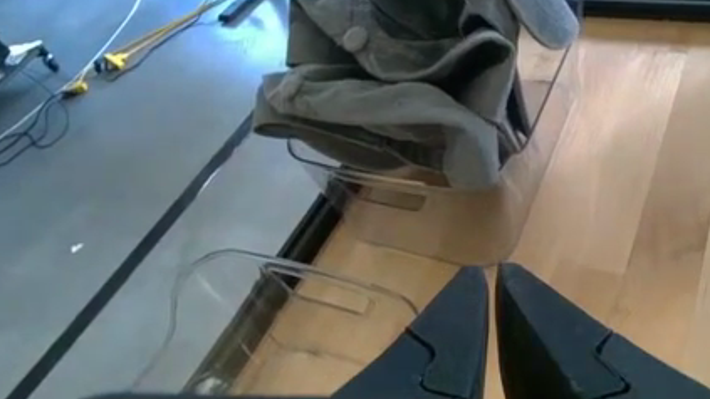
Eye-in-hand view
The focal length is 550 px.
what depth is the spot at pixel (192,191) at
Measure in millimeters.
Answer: 2099 millimeters
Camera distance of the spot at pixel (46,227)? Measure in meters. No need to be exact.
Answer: 2.23 meters
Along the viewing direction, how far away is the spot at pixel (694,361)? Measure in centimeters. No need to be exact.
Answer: 31 centimeters
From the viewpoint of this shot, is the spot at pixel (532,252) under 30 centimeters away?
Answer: nope
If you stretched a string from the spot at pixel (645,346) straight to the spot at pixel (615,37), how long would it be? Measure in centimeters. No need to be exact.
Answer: 35 centimeters
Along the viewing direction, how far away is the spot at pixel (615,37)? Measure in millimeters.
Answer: 533 millimeters
